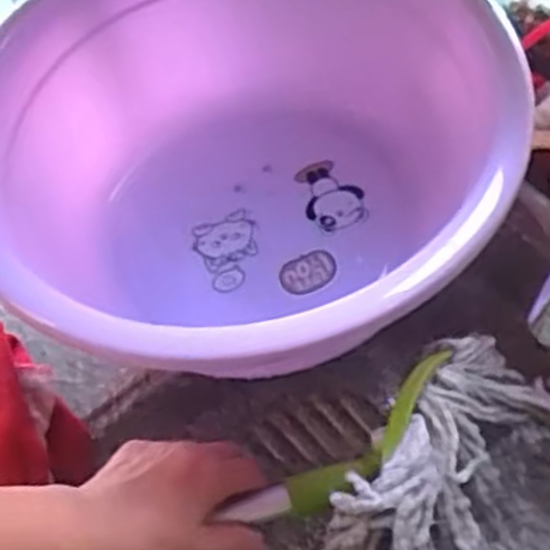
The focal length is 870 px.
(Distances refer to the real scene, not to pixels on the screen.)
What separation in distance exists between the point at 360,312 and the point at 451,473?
124 millimetres

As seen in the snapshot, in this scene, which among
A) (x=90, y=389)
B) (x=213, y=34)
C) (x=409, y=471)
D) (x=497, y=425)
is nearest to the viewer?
(x=409, y=471)

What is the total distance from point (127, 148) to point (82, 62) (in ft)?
0.26

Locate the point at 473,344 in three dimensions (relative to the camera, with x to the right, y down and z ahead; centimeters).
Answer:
(13.6, 4.8, 59.9)

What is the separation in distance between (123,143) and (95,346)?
10.97 inches

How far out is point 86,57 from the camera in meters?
0.70

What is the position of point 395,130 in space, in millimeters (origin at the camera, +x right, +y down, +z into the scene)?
(101, -121, 721)

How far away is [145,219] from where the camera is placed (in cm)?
71.0

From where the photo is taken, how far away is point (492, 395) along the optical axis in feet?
1.93

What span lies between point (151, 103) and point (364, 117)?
7.12 inches

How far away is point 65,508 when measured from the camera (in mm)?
524

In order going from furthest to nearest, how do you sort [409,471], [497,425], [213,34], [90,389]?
[213,34]
[90,389]
[497,425]
[409,471]

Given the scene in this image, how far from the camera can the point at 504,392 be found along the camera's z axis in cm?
59.5

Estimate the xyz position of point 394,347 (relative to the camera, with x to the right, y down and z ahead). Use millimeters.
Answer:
(100, 61, 737)

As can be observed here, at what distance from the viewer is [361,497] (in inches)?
19.92

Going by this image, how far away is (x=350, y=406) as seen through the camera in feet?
2.34

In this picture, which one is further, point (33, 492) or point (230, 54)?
point (230, 54)

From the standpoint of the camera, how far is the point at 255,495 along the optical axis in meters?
0.61

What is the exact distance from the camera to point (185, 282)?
0.69 meters

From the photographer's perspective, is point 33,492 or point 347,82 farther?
point 347,82

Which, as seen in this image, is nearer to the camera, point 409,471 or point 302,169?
point 409,471

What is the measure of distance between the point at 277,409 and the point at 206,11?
0.33 m

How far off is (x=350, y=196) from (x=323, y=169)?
35 mm
